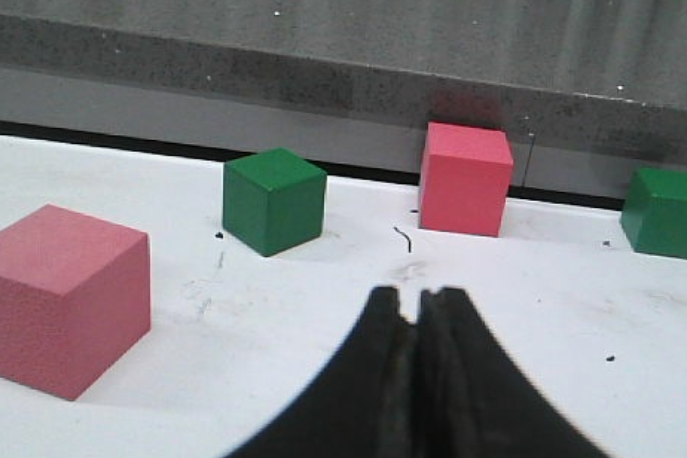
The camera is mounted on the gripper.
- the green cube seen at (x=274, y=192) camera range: 44 centimeters
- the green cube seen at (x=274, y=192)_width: 6 centimeters
